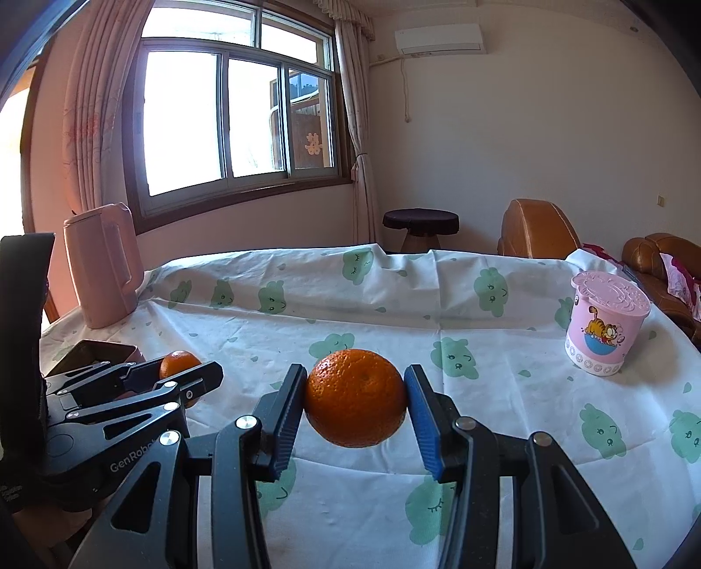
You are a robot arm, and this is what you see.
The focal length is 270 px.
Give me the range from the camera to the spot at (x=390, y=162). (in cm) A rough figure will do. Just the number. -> 223
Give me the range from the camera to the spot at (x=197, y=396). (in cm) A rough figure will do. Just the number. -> 13
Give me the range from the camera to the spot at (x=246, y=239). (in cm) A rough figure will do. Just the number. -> 144
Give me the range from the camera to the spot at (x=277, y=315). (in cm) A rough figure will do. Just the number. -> 35
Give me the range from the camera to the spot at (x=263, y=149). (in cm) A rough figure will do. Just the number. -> 150
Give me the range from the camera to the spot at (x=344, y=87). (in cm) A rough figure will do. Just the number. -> 170
